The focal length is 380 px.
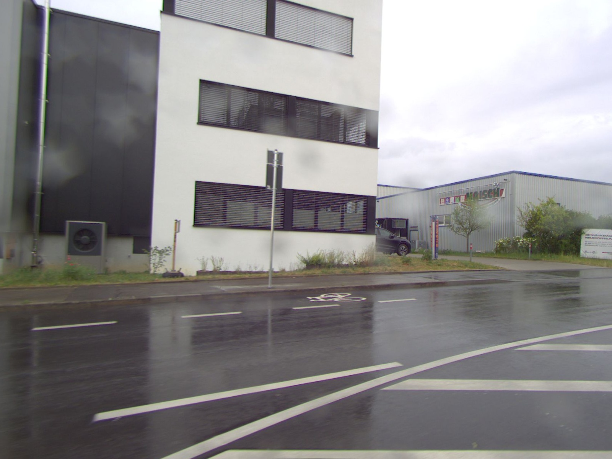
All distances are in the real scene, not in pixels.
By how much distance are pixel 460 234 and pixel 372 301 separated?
21.0 m

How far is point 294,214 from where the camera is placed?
15.7m

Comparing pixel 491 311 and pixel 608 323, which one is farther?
pixel 491 311

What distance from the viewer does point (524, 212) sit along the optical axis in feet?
77.1

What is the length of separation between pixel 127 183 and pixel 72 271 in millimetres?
4724

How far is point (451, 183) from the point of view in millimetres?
33233

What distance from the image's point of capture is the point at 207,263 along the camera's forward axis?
564 inches

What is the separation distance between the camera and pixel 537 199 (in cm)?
2809

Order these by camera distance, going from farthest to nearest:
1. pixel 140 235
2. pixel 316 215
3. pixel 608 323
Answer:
pixel 316 215 > pixel 140 235 > pixel 608 323

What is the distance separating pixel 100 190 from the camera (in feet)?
44.7

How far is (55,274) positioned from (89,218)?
4.21m

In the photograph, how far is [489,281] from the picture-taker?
1145cm

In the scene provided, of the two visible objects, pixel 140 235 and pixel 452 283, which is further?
pixel 140 235

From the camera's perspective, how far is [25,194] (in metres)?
12.9

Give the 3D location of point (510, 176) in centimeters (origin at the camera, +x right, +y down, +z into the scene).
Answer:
(1502, -377, 2727)

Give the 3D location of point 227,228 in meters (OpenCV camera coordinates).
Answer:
(-3.03, -0.03, 14.57)

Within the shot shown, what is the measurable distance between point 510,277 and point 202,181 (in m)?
11.3

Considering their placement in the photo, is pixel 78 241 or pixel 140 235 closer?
pixel 78 241

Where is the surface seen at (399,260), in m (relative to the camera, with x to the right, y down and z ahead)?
(3.79, 1.20, 15.21)

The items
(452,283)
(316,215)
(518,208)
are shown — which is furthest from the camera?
(518,208)

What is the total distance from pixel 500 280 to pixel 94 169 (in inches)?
560

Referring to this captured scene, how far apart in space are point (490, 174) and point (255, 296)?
26500 mm

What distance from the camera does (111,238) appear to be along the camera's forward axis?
45.4ft
